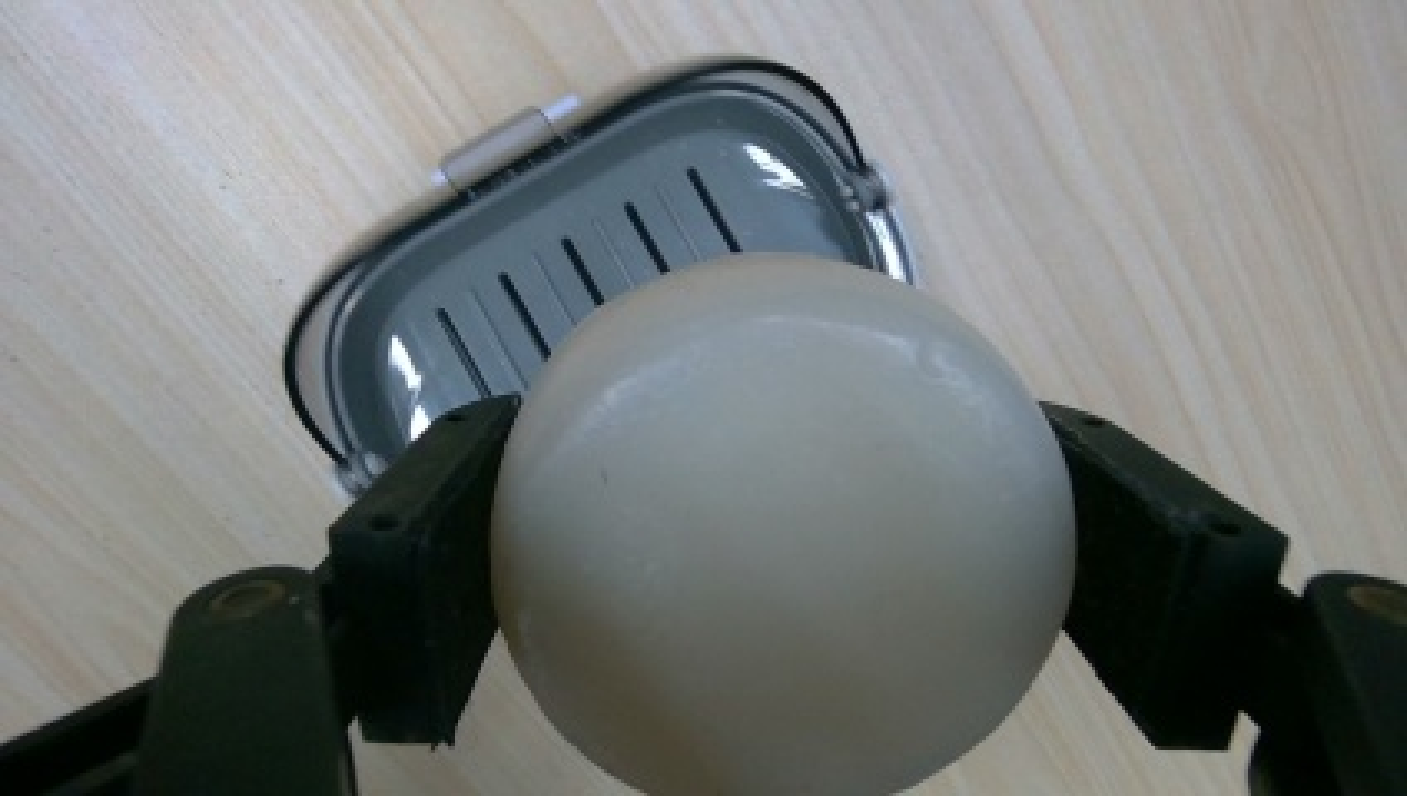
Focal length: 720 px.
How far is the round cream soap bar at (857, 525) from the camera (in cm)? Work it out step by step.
Real size ≈ 6.2 cm
Endpoints: (496, 525), (1073, 525)
Apparent size = 1073 − 496 = 577 px
Depth = focal length × real size / apparent size = 720 × 6.2 / 577 = 7.7 cm
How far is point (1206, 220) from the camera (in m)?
0.213
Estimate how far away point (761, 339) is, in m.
0.070
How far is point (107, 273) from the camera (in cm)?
17.7
